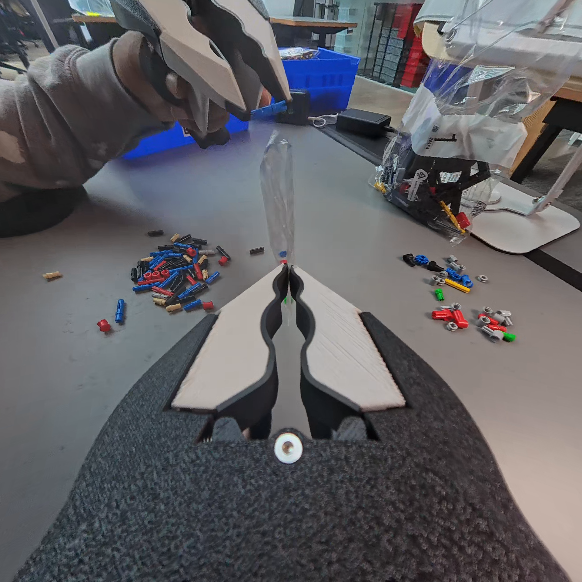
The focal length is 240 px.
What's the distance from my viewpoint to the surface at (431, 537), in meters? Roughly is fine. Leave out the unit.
0.04

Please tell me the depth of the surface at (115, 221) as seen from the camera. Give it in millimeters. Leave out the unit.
307

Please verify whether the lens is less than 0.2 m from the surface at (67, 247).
Nope.

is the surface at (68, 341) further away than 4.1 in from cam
Yep.

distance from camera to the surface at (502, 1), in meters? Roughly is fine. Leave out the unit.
0.25

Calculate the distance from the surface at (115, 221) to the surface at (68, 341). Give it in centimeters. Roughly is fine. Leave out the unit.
17

